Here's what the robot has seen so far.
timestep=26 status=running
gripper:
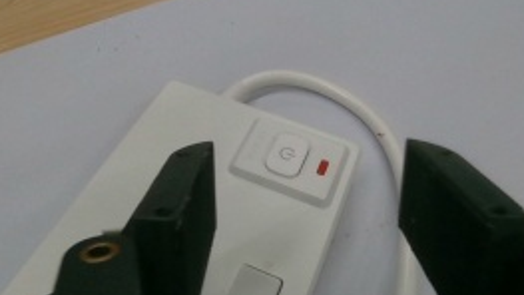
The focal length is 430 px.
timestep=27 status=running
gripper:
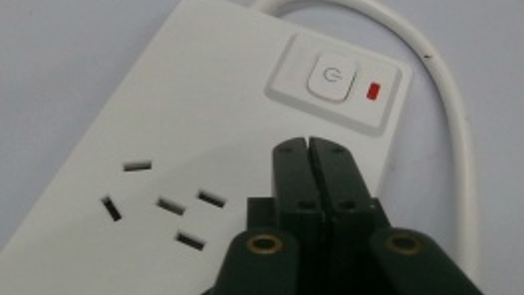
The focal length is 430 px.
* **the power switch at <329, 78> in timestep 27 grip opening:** 1.3 centimeters.
